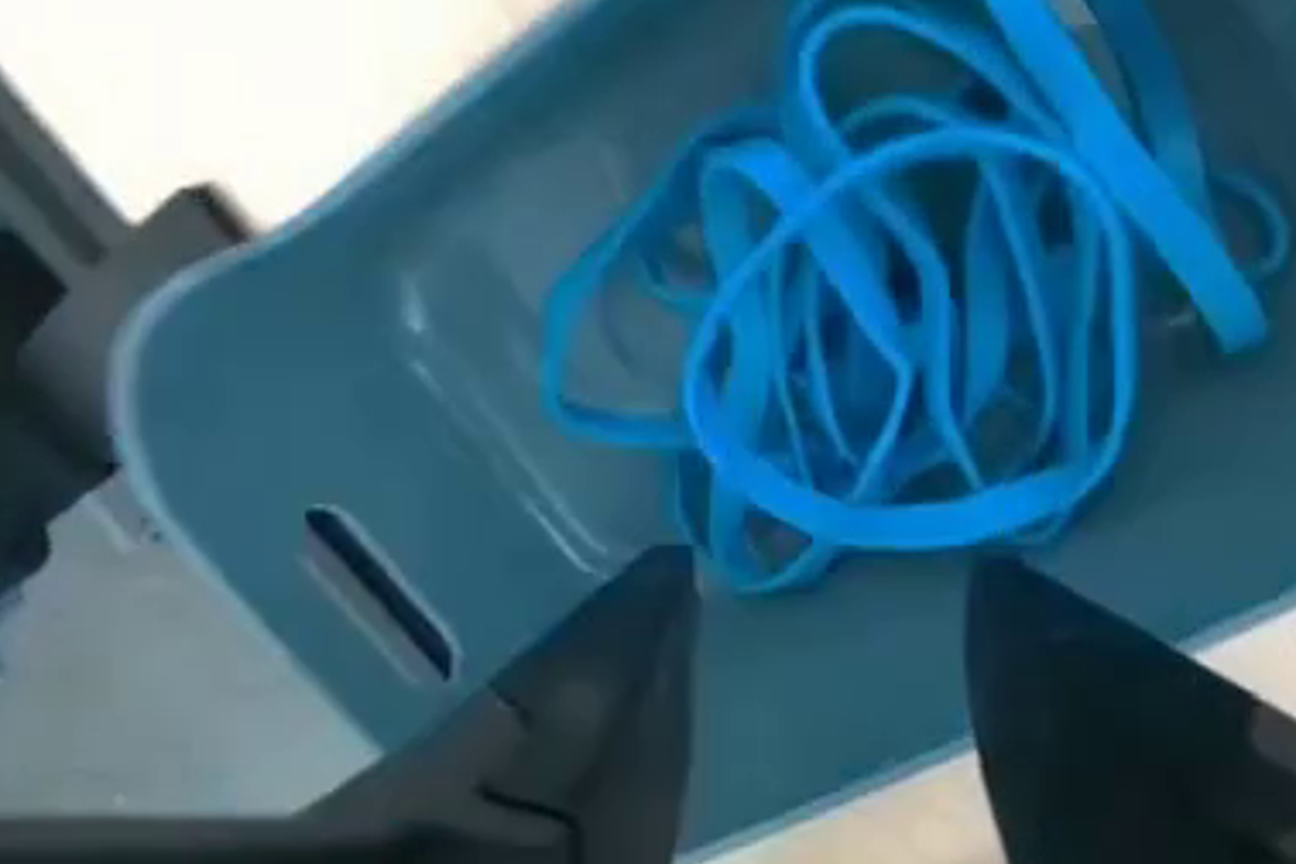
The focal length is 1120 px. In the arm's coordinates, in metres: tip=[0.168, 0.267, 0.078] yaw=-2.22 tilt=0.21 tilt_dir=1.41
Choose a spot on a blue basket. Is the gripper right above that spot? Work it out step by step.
Blue basket: pixel (361, 474)
Going straight down, the gripper lands at: (884, 359)
Error right in the image ≈ -0.078 m
Error up in the image ≈ -0.021 m
Image right, in the arm's axes = (cos(yaw), sin(yaw)) = (cos(-2.22), sin(-2.22)) = (-0.605, -0.797)
Image up, in the arm's axes = (-sin(yaw), cos(yaw)) = (0.797, -0.605)
Move = error right · image right + error up · image up = -0.078 · (-0.605, -0.797) + (-0.021) · (0.797, -0.605) = (0.030, 0.075) m
New position = tip + move = (0.168, 0.267) + (0.030, 0.075) = (0.198, 0.342) m
Length of the move = √(0.030² + 0.075²) = 0.081 m
Lined up (within 0.02 m)? 0.081 ≥ 0.02, so no
